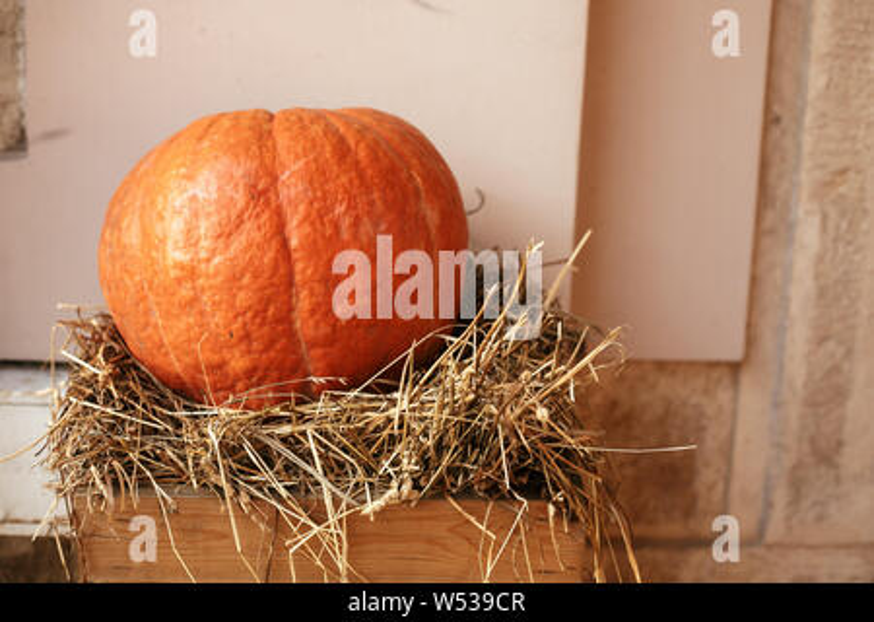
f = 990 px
The pumpkin @ (270, 249) and the wooden crate @ (368, 545) are 246 mm apart.
Looking through the camera, the wooden crate @ (368, 545) is about 762 mm away.
The distance from the camera to the pumpkin @ (270, 249) is 795 mm.
